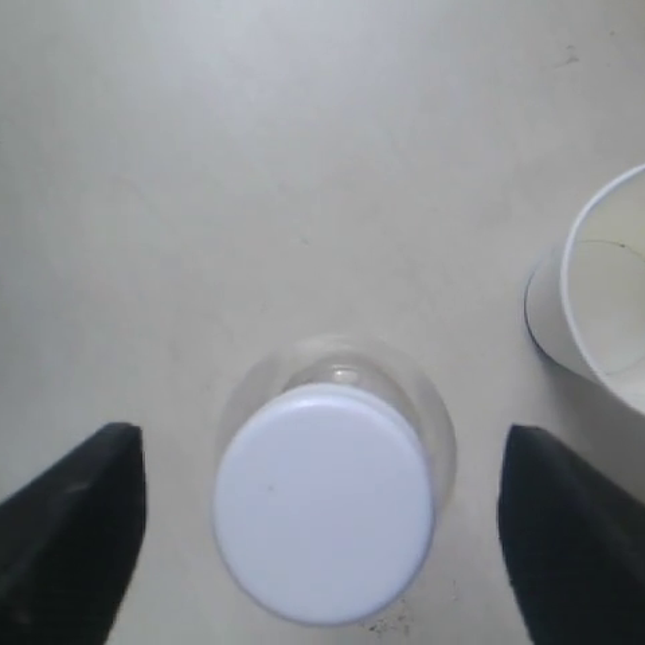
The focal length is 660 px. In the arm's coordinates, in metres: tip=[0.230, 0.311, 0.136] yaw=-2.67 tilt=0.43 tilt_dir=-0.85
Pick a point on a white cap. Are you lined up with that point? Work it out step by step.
White cap: at (324, 503)
Spot straight below the gripper: (326, 470)
Error right in the picture: about 0.000 m
Error up in the picture: about -0.004 m
Picture right, in the arm's axes = (cos(yaw), sin(yaw)) = (cos(-2.67), sin(-2.67)) = (-0.891, -0.454)
Picture up, in the arm's axes = (-sin(yaw), cos(yaw)) = (0.454, -0.891)
Move = error right * picture right + error up * picture up = 0.000 * (-0.891, -0.454) + (-0.004) * (0.454, -0.891) = (-0.002, 0.004) m
Goal = tip + move = (0.230, 0.311) + (-0.002, 0.004) = (0.228, 0.315) m
Length of the move = sqrt((-0.002)^2 + 0.004^2) = 0.004 m
Lined up (within 0.02 m)? 0.004 < 0.02, so yes
